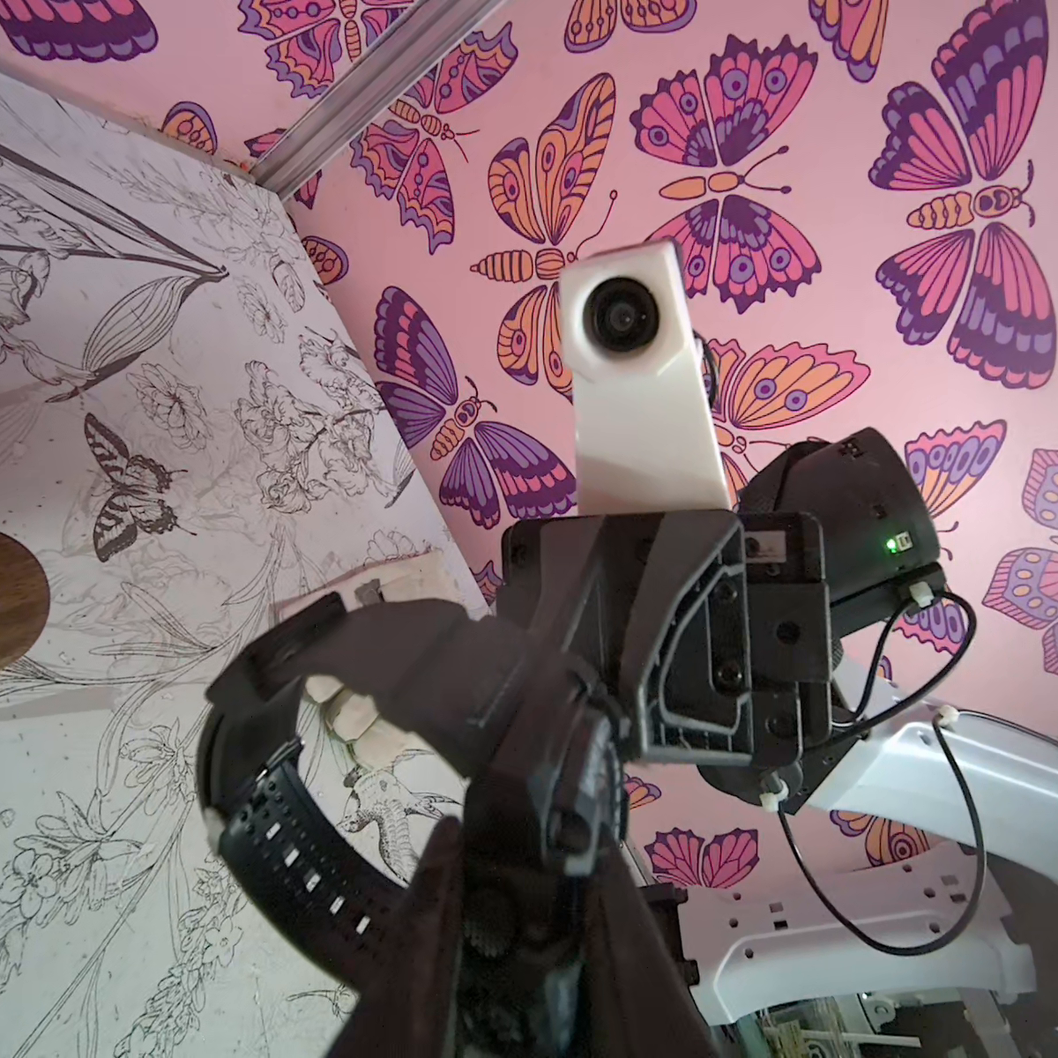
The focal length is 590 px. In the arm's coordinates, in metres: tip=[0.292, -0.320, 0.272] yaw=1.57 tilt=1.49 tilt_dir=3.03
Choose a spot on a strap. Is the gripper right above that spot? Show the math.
Strap: at (294, 825)
Spot straight below the gripper: (280, 948)
Error right in the picture ≈ -0.008 m (measured parallel to the ground, though from here the point appears right of the landing spot)
Error up in the picture ≈ 0.018 m
Picture right, in the arm's axes = (cos(yaw), sin(yaw)) = (cos(1.57), sin(1.57)) = (0.001, 1.000)
Picture up, in the arm's axes = (-sin(yaw), cos(yaw)) = (-1.000, 0.001)
Move = error right × picture right + error up × picture up = -0.008 × (0.001, 1.000) + 0.018 × (-1.000, 0.001) = (-0.018, -0.008) m
Goal = tip + move = (0.292, -0.320) + (-0.018, -0.008) = (0.274, -0.328) m
Distance to move = √((-0.018)² + (-0.008)²) = 0.01970 m
Lined up (within 0.02 m)? 0.01970 < 0.02, so yes
